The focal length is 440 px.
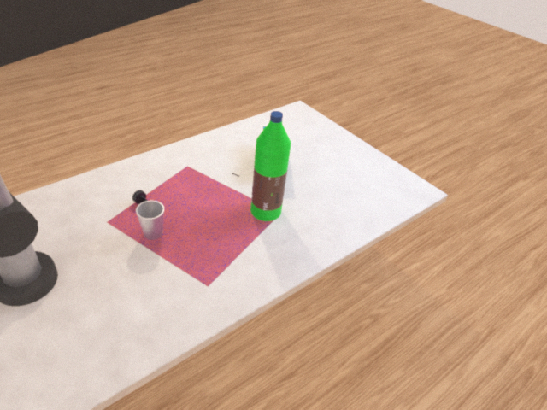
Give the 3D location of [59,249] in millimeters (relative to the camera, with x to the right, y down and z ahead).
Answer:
(-535, 112, 1062)

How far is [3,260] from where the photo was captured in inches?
34.26

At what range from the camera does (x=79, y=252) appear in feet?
3.486

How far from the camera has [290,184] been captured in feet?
4.399

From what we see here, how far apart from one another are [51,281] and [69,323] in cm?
11.3

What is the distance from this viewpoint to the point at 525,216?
8.032 feet

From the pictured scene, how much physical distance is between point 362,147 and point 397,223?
37.7cm

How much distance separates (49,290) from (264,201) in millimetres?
561

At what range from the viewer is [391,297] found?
1942mm

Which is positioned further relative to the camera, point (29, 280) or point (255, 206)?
point (255, 206)

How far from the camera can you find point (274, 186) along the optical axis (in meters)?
1.130

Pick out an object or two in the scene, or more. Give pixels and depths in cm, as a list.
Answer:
- bottle (270, 169): 109.1 cm
- cup (151, 225): 107.1 cm

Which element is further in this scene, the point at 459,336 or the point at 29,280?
the point at 459,336

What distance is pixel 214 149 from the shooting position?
4.732ft

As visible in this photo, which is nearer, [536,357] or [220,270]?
[220,270]

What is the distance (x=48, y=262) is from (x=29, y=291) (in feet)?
0.277

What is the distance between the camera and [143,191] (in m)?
1.205

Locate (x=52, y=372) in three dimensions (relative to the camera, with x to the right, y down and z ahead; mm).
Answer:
(-433, 329, 833)
